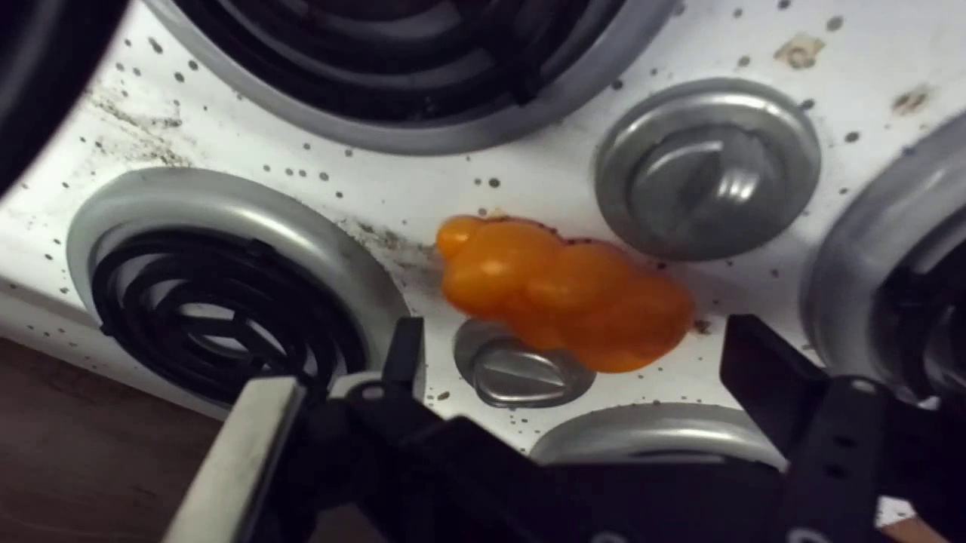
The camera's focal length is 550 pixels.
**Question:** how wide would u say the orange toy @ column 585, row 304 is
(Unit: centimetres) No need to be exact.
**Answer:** 3 centimetres

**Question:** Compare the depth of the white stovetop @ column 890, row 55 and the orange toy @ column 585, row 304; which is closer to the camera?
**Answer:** The white stovetop

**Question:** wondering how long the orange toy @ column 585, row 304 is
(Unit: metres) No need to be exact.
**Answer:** 0.08 metres

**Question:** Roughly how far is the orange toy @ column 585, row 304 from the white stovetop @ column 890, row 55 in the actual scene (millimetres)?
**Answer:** 88 millimetres

